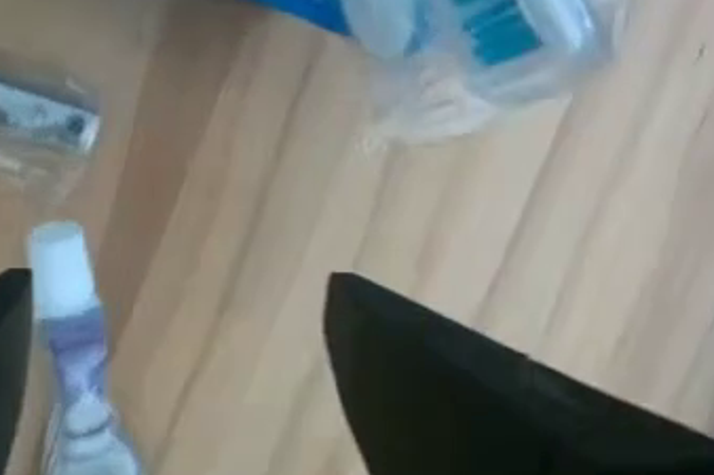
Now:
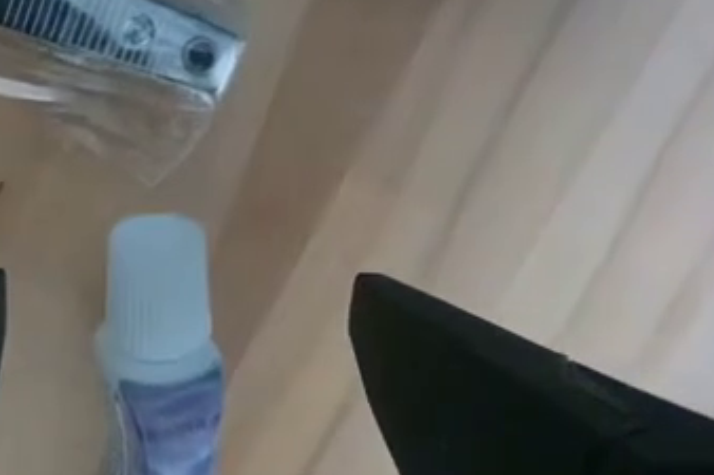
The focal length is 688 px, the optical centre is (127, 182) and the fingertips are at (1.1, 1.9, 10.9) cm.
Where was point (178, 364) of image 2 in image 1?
[73, 305]
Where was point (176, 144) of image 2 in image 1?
[67, 179]
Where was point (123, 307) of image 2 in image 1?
[37, 274]
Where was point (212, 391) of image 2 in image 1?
[99, 319]
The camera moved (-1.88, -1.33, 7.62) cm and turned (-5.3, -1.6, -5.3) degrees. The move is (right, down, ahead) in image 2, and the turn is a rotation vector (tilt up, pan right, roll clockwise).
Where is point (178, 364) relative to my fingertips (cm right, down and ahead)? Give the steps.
Same point in image 1: (73, 305)
Lens distortion: small
With the camera's turn undone = (73, 305) rotated by (5.3, 1.6, 5.3) degrees = (85, 236)
Shift in y = 236 - 364 = -128 px
Pixels from centre = 236 - 182 = 54 px
Depth = (focal length × move down - pixels from centre × move ahead) / shift = (688 × (-1.33) - 54 × 7.62) / (-128) = (-915.04 - 411.48) / (-128) = -1326.52 / (-128) = 10.4 cm
Right of the camera = (x - centre x) × depth / focal length = (178 - 127) × 10.4 / 688 = 0.8 cm
Down from the camera = (y - centre y) × depth / focal length = (364 - 182) × 10.4 / 688 = 2.8 cm
Offset = (right, down, depth) - fingertips = (0.8, 2.8, 10.4) - (1.1, 1.9, 10.9) = (-0.3, 0.9, -0.5) cm
If I closed now, would that point be between the fingertips? yes
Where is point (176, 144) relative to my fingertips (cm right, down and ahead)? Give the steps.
Same point in image 1: (67, 179)
Lens distortion: small
With the camera's turn undone = (67, 179) rotated by (5.3, 1.6, 5.3) degrees = (90, 111)
Shift in x = 90 - 176 = -86 px
Pixels from centre = 90 - 127 = -37 px
Depth = (focal length × move right - pixels from centre × move ahead) / shift = (688 × (-1.88) - (-37) × 7.62) / (-86) = (-1293.44 - (-281.94)) / (-86) = -1011.5 / (-86) = 11.8 cm
Right of the camera = (x - centre x) × depth / focal length = (176 - 127) × 11.8 / 688 = 0.8 cm
Down from the camera = (y - centre y) × depth / focal length = (144 - 182) × 11.8 / 688 = -0.7 cm
Offset = (right, down, depth) - fingertips = (0.8, -0.7, 11.8) - (1.1, 1.9, 10.9) = (-0.3, -2.6, 0.9) cm
If I closed now, would that point be between the fingertips? no
